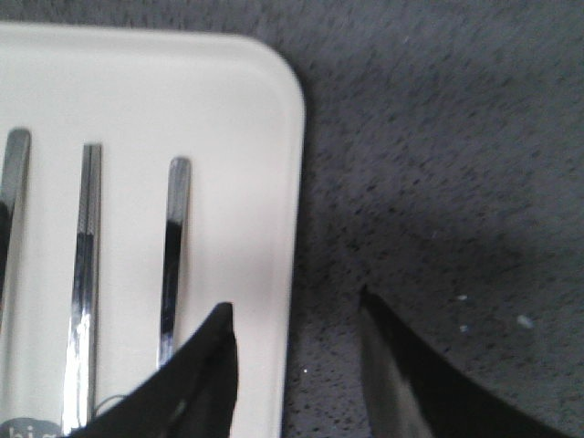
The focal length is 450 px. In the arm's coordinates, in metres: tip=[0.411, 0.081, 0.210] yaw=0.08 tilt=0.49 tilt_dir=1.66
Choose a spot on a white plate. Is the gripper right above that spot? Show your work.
White plate: pixel (213, 99)
Spot straight below the gripper: (301, 302)
Offset right in the image ≈ -0.037 m
Offset up in the image ≈ 0.096 m
Image right, in the arm's axes = (cos(yaw), sin(yaw)) = (cos(0.08), sin(0.08)) = (0.997, 0.080)
Image up, in the arm's axes = (-sin(yaw), cos(yaw)) = (-0.080, 0.997)
Move = offset right × image right + offset up × image up = -0.037 × (0.997, 0.080) + 0.096 × (-0.080, 0.997) = (-0.045, 0.093) m
Target = tip + move = (0.411, 0.081) + (-0.045, 0.093) = (0.366, 0.174) m
Distance to move = √((-0.045)² + 0.093²) = 0.103 m
Lined up (within 0.02 m)? 0.103 ≥ 0.02, so no
